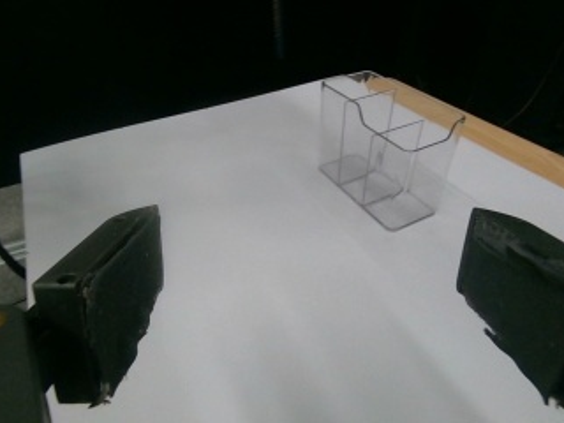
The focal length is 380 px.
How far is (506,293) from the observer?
7.5 cm

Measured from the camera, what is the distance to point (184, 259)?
13.15 inches

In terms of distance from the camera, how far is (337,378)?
25.0 centimetres

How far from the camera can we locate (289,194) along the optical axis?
40.5 centimetres

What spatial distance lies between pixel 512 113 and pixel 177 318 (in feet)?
5.020

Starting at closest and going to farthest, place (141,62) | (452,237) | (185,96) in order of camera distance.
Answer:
(452,237) < (141,62) < (185,96)

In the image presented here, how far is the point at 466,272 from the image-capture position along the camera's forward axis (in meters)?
0.086

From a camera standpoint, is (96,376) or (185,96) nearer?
(96,376)

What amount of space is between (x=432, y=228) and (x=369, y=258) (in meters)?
0.076

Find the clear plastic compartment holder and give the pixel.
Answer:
(390, 154)

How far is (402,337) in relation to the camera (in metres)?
0.272

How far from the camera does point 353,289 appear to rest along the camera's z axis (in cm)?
30.5

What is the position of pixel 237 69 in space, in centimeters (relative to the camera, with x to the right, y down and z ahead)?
(-15.4, -48.5, 130.4)

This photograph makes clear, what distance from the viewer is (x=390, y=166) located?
323 mm

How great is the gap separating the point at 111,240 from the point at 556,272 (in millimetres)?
79

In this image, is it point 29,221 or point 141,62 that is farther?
point 141,62

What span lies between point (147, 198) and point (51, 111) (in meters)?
0.962

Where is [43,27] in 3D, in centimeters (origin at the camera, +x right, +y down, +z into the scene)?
(-64.5, -49.8, 101.1)
